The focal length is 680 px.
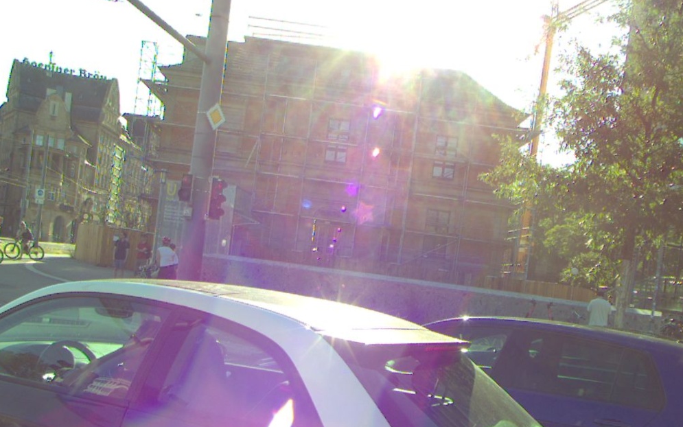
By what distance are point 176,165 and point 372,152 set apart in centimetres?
1085

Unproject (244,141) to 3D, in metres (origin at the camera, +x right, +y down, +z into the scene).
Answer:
(-5.51, -3.90, 38.57)

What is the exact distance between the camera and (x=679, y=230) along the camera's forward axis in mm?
8782

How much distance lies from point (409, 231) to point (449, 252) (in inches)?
115

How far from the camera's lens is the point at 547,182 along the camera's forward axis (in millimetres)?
9835

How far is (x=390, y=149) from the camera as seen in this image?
36714 mm

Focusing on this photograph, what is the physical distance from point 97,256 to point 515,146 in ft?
95.2

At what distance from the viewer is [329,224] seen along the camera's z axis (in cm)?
3770

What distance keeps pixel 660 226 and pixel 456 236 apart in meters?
28.4

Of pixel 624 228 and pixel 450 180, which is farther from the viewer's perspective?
pixel 450 180

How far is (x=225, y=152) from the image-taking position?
126 feet

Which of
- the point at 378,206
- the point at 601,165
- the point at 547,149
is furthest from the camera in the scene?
the point at 378,206

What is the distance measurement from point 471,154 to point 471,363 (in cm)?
3677

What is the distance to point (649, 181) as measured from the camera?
9056 millimetres

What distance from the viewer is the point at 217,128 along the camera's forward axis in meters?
13.9

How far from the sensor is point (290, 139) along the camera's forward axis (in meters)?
36.9

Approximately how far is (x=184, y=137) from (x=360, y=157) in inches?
393

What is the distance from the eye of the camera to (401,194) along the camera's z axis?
3820cm

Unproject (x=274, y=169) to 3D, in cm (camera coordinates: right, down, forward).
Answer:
(-380, -236, 3843)

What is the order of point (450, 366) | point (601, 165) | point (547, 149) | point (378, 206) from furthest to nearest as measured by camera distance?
point (378, 206), point (547, 149), point (601, 165), point (450, 366)

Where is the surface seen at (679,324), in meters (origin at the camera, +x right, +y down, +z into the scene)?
(17.21, 5.46, 34.73)

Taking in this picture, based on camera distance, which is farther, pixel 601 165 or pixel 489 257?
pixel 489 257

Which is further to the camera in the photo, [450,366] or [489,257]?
[489,257]
